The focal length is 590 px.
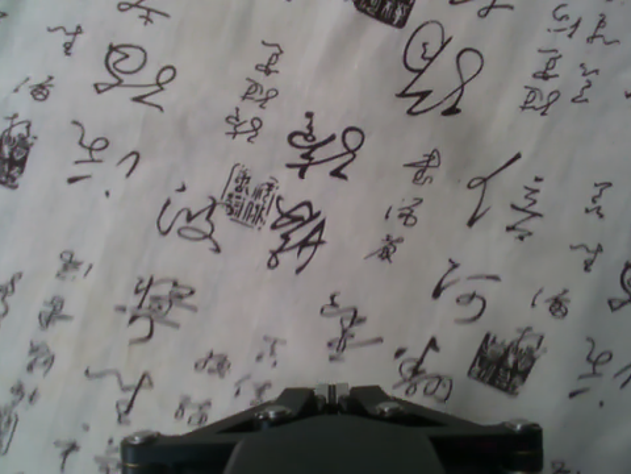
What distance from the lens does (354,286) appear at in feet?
1.105

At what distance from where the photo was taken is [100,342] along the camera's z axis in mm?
351

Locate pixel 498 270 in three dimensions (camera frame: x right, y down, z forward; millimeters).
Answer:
(104, 19, 331)

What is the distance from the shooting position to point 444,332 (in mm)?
339

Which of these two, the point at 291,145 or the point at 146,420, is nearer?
the point at 291,145

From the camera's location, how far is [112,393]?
0.355 metres

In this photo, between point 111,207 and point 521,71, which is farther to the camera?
point 111,207

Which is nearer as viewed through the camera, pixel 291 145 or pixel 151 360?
pixel 291 145

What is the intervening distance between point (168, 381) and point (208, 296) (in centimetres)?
5.6

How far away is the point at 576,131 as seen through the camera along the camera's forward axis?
0.318 meters

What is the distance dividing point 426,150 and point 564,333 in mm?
132

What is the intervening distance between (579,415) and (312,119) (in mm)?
229

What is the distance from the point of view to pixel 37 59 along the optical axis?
12.89 inches

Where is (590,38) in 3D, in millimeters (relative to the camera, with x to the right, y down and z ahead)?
(147, -105, 310)

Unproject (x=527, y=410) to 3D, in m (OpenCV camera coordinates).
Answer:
(0.124, 0.101, 0.343)

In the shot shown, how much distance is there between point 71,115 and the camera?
32.8cm

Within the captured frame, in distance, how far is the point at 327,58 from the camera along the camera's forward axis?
31.8 centimetres

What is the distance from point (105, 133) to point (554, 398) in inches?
11.57

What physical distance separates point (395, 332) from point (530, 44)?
0.572 ft

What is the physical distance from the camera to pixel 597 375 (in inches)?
13.29

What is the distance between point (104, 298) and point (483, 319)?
217 mm
